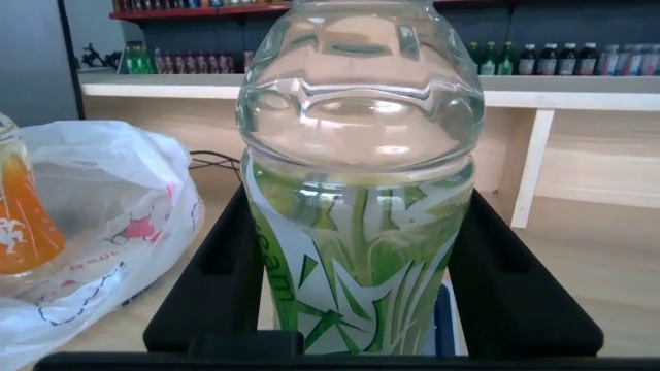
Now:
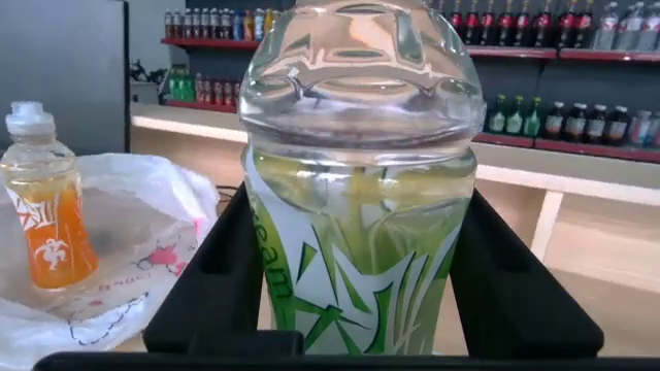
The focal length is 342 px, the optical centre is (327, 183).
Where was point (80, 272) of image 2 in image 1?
[46, 253]
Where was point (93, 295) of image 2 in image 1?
[64, 276]
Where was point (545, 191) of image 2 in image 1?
[535, 110]
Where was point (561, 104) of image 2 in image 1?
[532, 46]
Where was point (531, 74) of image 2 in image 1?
[502, 18]
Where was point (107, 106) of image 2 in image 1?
[52, 76]
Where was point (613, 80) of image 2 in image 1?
[581, 17]
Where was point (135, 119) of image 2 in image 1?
[86, 87]
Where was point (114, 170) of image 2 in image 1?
[68, 140]
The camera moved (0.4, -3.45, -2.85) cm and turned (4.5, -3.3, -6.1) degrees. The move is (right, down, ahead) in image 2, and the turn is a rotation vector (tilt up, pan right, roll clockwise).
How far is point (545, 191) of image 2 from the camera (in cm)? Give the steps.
Match in image 1: (535, 110)
Lens distortion: small
With the camera's turn undone = (535, 110) rotated by (-4.5, 3.3, 6.1) degrees = (566, 159)
Disparity in y = 159 - 191 = -32 px
Pixels from centre = 159 - 183 = -24 px
Depth = (focal length · move down - pixels from centre · move ahead) / disparity = (342 · (-3.45) - (-24) · (-2.85)) / (-32) = (-1179.9 - 68.4) / (-32) = -1248.3 / (-32) = 39.0 cm
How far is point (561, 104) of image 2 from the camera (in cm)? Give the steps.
Match in image 1: (532, 46)
Lens distortion: small
With the camera's turn undone = (532, 46) rotated by (-4.5, 3.3, 6.1) degrees = (566, 95)
Disparity in y = 95 - 104 = -9 px, too small to triangulate
Depth ≈ 159.6 cm
